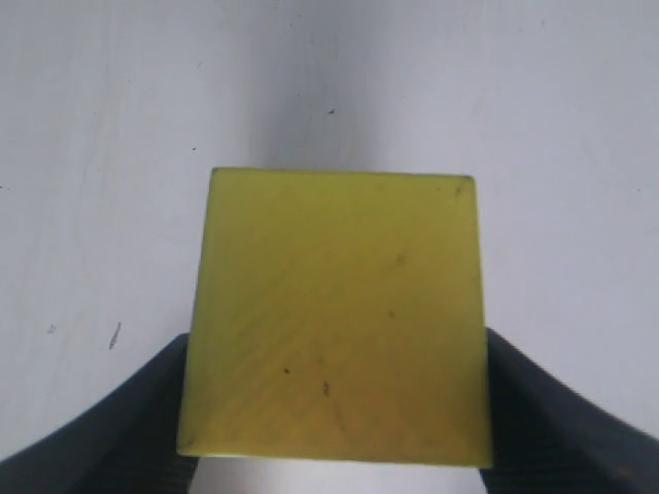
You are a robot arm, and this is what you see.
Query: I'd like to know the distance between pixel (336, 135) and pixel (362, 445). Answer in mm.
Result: approximately 244 mm
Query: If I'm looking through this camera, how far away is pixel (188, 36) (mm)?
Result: approximately 315 mm
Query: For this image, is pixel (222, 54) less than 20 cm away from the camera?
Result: no
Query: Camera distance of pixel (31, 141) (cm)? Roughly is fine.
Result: approximately 29 cm
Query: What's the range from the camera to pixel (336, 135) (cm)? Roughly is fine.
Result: approximately 30 cm
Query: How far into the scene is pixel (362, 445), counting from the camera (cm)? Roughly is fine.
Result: approximately 7 cm
